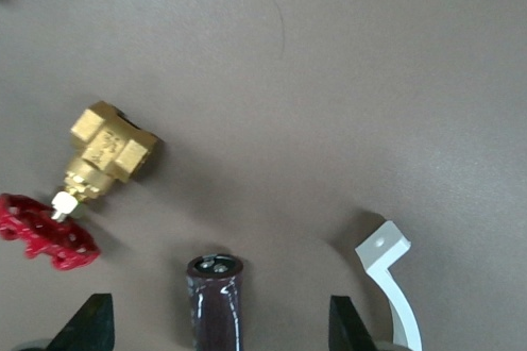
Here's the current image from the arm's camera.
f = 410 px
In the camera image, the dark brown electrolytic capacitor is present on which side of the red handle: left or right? right
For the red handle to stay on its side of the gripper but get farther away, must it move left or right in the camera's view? left
